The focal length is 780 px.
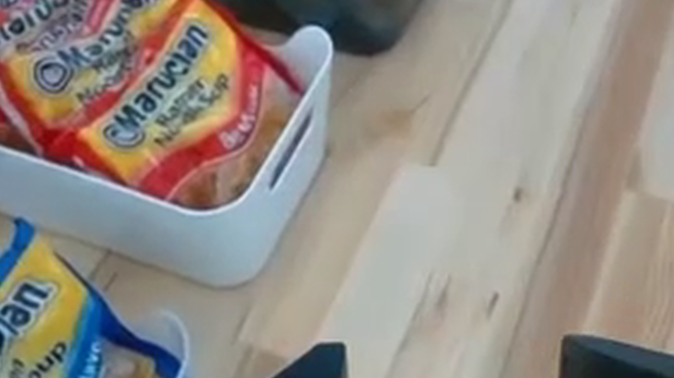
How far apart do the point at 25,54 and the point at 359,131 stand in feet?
0.66

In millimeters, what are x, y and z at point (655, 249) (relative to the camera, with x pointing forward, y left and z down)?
(440, -184, 35)

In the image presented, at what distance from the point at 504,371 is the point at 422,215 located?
0.11m

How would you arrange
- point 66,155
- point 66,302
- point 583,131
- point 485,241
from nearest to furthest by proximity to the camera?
point 66,302, point 66,155, point 485,241, point 583,131

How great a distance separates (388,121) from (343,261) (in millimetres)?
112

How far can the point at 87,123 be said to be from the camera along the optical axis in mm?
399

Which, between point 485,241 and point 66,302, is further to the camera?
point 485,241

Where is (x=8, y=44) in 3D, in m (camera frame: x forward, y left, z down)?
(0.421, 0.171, -0.075)

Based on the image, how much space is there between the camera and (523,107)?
514 millimetres

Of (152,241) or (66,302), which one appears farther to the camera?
(152,241)

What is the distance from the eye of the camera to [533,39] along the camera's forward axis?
55.4 centimetres

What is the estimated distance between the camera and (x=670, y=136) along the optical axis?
0.49m

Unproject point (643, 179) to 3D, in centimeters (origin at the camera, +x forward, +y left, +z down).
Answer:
(47.3, -18.9, -0.6)

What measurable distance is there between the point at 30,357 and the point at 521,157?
30.7 cm

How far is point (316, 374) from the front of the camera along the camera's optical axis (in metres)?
0.09

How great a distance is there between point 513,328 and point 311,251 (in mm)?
122

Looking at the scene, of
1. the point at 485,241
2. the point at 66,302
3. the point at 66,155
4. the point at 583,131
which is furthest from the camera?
the point at 583,131

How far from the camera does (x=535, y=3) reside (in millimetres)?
579

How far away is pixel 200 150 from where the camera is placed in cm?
41.6

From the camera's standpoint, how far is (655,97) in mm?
515

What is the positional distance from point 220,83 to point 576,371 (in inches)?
14.18

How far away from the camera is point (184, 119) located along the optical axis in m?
0.42

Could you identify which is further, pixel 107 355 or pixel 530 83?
pixel 530 83
